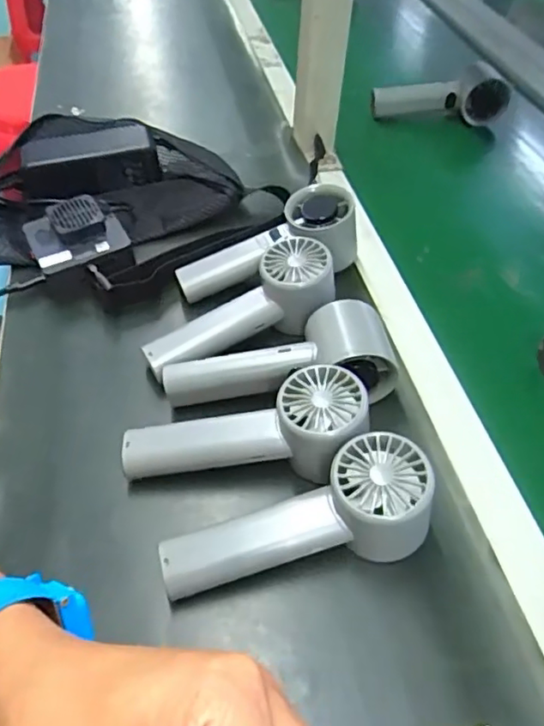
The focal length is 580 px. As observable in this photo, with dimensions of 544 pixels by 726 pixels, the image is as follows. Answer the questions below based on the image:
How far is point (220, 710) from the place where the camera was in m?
0.16

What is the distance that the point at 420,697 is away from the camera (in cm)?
30.8

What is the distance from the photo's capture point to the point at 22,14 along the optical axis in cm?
233.8

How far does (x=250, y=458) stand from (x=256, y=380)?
5.6 centimetres

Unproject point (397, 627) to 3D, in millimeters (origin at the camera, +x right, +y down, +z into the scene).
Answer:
(70, 147, 328)

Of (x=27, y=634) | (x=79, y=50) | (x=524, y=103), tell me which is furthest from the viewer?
(x=79, y=50)

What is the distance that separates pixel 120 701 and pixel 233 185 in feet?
1.54

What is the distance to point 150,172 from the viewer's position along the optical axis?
57.2 cm

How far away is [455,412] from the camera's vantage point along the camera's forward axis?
1.341ft

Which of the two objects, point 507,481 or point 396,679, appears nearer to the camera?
point 396,679

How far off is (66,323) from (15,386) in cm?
7.2

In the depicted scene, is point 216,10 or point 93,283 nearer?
point 93,283

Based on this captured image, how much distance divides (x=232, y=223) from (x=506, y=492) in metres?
0.33

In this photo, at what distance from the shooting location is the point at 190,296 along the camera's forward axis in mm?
485

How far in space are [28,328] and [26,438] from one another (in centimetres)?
11.5

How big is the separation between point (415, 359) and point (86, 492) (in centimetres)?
25.3

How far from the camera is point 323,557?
350mm

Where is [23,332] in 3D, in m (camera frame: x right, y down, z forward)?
(-0.209, -0.026, 0.483)

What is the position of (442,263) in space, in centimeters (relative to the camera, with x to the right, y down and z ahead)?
(16.6, -9.7, 56.2)

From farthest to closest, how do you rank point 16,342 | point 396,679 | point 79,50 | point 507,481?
point 79,50 → point 16,342 → point 507,481 → point 396,679

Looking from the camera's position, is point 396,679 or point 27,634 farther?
point 396,679

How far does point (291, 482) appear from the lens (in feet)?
1.23

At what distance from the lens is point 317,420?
1.147 feet
